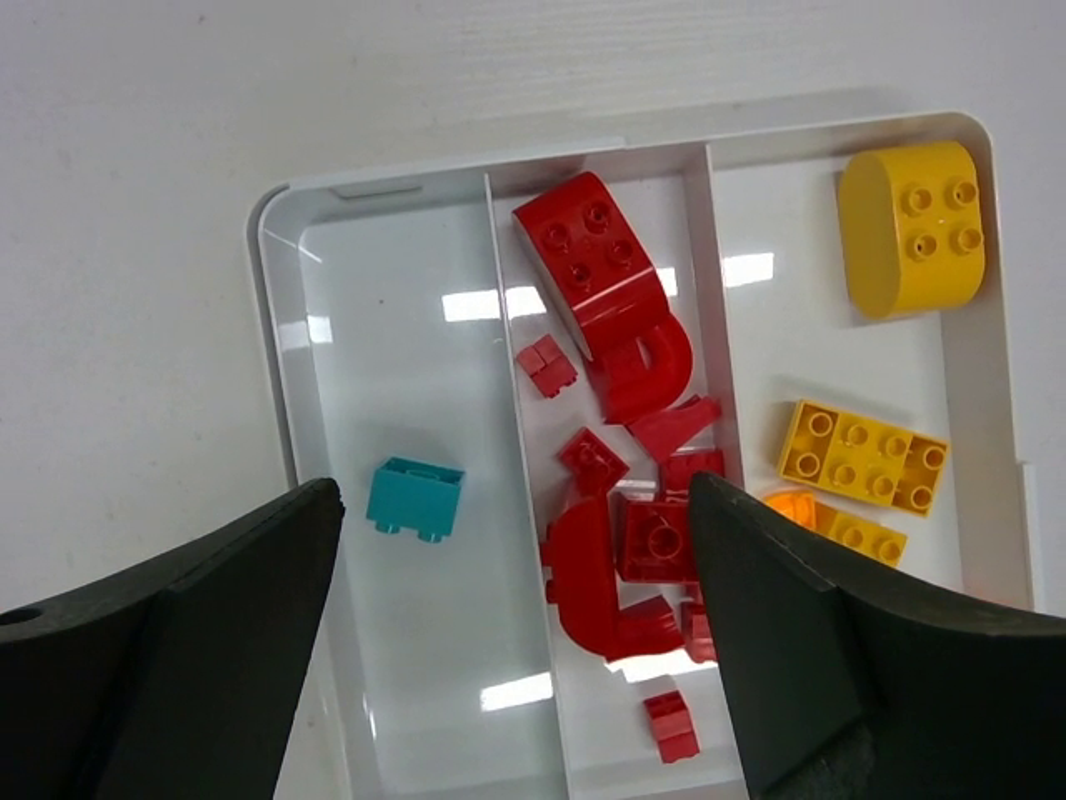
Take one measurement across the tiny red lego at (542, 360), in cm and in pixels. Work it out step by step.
Real size ≈ 2.0 cm
Edges: (531, 345), (561, 387)
Size in the image = √((561 − 531)² + (387 − 345)²) = 52 px
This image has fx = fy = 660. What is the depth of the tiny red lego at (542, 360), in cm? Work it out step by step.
Depth = focal length × real size ÷ size in the image = 660 × 2.0 ÷ 52 = 25.4 cm
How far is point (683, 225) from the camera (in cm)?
26.6
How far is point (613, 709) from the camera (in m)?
0.277
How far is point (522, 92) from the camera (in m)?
0.263
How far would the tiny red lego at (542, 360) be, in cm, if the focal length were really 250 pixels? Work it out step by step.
Depth = focal length × real size ÷ size in the image = 250 × 2.0 ÷ 52 = 9.6 cm
